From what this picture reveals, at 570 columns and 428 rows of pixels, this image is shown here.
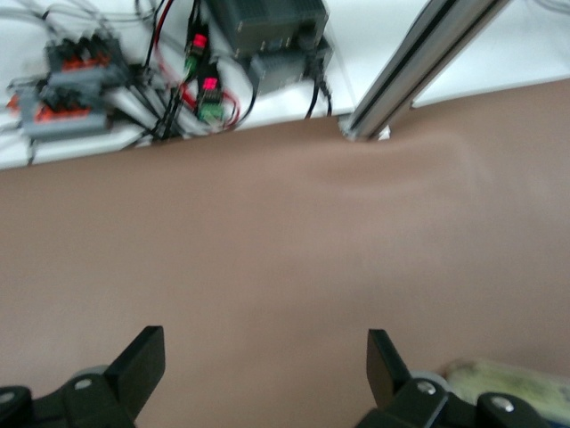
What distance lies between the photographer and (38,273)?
39.0 centimetres

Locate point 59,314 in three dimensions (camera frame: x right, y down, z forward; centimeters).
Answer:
(-25.7, 10.8, 38.4)

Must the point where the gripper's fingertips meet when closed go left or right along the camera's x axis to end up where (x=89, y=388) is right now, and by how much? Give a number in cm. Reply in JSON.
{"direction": "left", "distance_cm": 4.9}

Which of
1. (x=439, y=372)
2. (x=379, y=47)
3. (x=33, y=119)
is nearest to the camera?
(x=33, y=119)

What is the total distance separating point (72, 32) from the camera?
0.469 m

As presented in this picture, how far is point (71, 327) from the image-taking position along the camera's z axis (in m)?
0.383

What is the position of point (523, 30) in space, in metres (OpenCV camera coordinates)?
(0.444, -0.352, 0.646)

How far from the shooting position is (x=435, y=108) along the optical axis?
0.556 meters

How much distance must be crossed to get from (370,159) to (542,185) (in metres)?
0.304

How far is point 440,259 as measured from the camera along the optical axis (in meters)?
0.492

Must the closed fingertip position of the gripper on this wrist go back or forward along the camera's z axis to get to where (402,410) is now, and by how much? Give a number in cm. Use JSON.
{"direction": "back", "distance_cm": 7.3}

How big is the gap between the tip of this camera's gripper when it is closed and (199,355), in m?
0.273

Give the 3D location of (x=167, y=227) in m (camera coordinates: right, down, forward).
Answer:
(-0.149, 0.012, 0.430)

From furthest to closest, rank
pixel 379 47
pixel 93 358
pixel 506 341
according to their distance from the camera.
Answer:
1. pixel 379 47
2. pixel 506 341
3. pixel 93 358

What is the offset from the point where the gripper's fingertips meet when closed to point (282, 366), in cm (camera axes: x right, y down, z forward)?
(0.4, 11.7, 25.2)

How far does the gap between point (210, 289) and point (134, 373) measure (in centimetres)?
30.4

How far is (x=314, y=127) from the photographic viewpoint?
50.4cm

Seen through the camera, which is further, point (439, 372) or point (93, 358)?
point (439, 372)

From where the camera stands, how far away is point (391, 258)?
478 mm

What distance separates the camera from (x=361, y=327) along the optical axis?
44.6cm

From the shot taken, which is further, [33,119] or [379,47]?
[379,47]

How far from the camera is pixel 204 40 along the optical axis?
49.4 centimetres

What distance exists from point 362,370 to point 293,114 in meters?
0.362

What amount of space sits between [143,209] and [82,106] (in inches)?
5.93

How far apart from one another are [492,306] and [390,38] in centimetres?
45.6

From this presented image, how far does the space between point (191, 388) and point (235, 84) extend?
40.6cm

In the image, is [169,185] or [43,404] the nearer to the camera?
[43,404]
